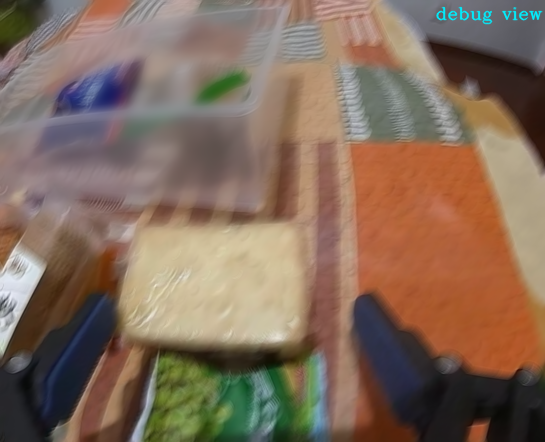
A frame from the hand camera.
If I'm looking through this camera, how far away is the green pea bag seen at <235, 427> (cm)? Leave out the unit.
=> 8.8
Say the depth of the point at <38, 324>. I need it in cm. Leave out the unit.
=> 10.2
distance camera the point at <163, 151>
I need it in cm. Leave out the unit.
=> 15.2
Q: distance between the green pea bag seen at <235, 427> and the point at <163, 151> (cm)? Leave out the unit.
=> 12.8
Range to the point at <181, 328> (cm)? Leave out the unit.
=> 10.5
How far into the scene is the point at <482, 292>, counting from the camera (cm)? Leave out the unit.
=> 13.6
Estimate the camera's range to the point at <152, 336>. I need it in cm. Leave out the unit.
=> 10.3
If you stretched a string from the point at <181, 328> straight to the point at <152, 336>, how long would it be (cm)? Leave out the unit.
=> 1.1
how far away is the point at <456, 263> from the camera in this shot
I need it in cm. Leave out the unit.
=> 14.8
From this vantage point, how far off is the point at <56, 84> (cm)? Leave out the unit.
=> 25.9
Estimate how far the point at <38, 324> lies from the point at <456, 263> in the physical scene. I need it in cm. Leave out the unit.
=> 19.9
